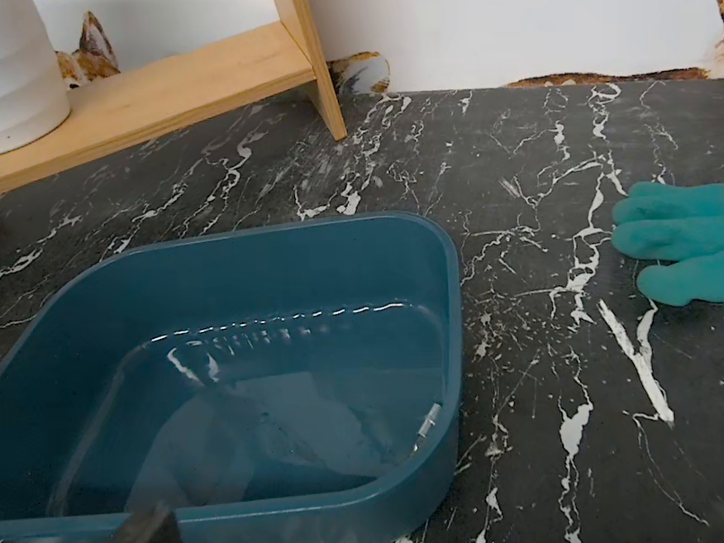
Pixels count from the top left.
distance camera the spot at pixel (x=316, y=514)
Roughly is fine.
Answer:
9 inches.
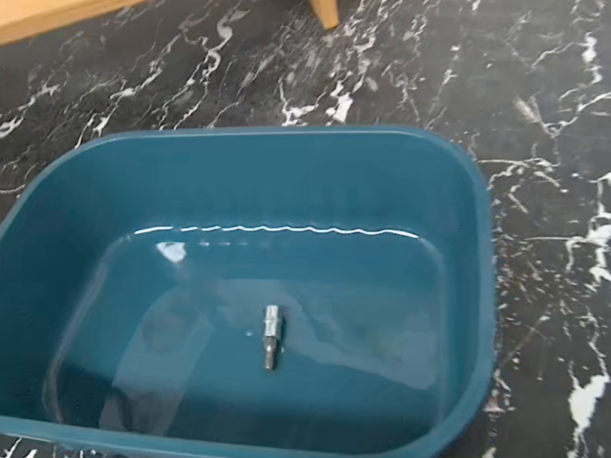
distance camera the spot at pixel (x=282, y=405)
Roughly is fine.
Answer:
10 inches.
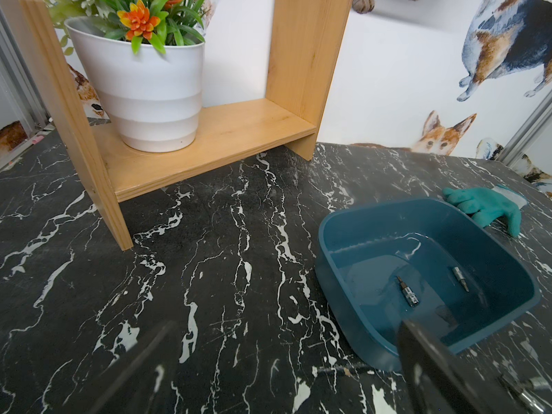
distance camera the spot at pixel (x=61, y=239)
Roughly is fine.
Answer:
11 inches.
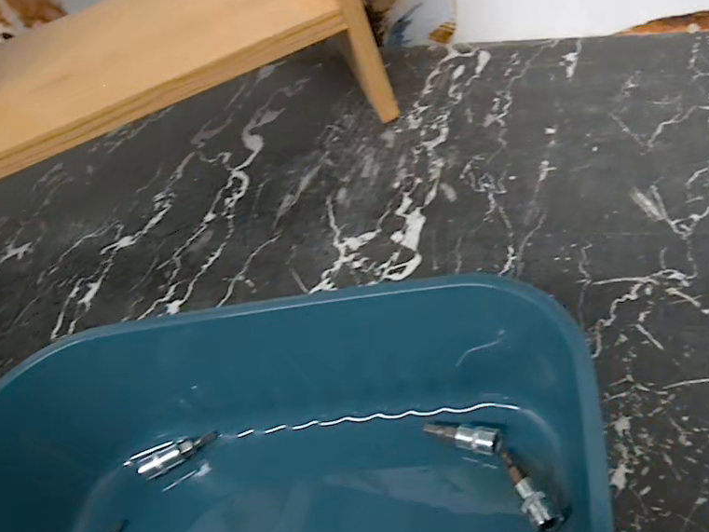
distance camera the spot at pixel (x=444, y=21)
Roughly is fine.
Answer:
20 inches.
